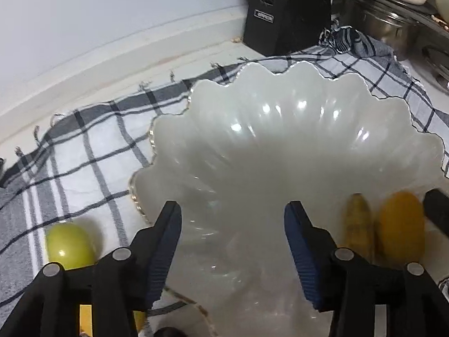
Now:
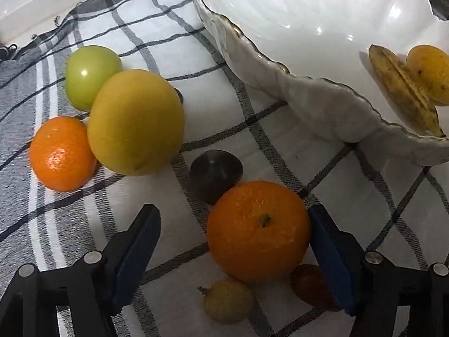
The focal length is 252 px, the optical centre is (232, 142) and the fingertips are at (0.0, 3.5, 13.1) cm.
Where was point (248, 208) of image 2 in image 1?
out of view
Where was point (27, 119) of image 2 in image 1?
[25, 259]
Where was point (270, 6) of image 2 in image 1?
[230, 149]
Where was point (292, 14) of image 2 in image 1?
[258, 150]
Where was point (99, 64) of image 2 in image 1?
[73, 244]
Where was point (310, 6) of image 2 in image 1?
[277, 135]
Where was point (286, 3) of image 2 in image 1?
[250, 137]
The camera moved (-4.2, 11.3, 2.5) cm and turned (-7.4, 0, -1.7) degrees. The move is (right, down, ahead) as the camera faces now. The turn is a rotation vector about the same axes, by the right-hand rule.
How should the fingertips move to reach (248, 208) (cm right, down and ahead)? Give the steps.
In image 1: out of view, so can't triangulate
Estimated depth ≈ 9.8 cm
Right of the camera = (x − centre x) × depth ÷ focal length = (248 − 232) × 9.8 ÷ 252 = 0.6 cm
Down from the camera = (y − centre y) × depth ÷ focal length = (208 − 142) × 9.8 ÷ 252 = 2.6 cm
Offset = (right, down, depth) − fingertips = (0.6, 2.6, 9.8) − (0.0, 3.5, 13.1) = (0.6, -0.9, -3.3) cm
Between the fingers? maybe
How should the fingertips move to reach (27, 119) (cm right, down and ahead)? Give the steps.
In image 1: (25, 259)
Lens distortion: too large to triangulate
Estimated depth ≈ 16.5 cm
Right of the camera ≈ -17.8 cm
Down from the camera ≈ -2.0 cm
Offset = (right, down, depth) − fingertips = (-17.8, -2.0, 16.5) − (0.0, 3.5, 13.1) = (-17.8, -5.5, 3.4) cm
Between the fingers? no
